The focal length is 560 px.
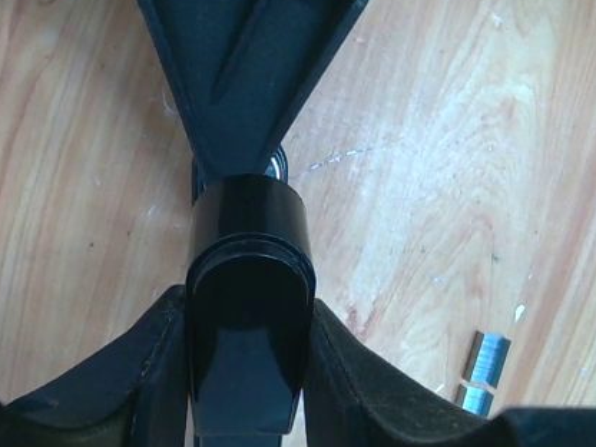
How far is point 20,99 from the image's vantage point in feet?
0.667

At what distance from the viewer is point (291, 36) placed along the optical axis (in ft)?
0.518

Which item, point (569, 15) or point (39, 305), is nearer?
point (39, 305)

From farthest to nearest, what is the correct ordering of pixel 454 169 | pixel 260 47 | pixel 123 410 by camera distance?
1. pixel 454 169
2. pixel 260 47
3. pixel 123 410

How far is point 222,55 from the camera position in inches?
6.21

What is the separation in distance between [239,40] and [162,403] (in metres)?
0.107

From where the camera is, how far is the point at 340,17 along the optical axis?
0.494 ft

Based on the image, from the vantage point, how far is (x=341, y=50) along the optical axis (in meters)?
0.226

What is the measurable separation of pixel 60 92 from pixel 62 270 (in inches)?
2.67

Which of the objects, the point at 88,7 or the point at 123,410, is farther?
the point at 88,7

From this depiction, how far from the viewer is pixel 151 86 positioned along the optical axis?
0.212m

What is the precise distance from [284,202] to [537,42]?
170mm

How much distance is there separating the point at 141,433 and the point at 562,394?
234 mm

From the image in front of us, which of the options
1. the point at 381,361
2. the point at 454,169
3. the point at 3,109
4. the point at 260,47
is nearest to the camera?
the point at 381,361

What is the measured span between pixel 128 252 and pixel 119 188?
25 mm

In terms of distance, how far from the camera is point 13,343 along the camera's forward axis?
0.677 feet

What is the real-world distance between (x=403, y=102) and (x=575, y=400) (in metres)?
0.150

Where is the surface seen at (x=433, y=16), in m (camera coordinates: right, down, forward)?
(0.054, -0.084, 0.232)

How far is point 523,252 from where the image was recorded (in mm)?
244

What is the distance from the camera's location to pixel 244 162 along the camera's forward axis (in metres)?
0.172

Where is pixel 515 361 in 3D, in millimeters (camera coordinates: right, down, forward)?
(93, 60, 247)

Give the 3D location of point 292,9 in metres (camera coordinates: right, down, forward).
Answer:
(-0.002, -0.059, 0.155)

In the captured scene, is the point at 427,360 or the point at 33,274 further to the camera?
the point at 427,360
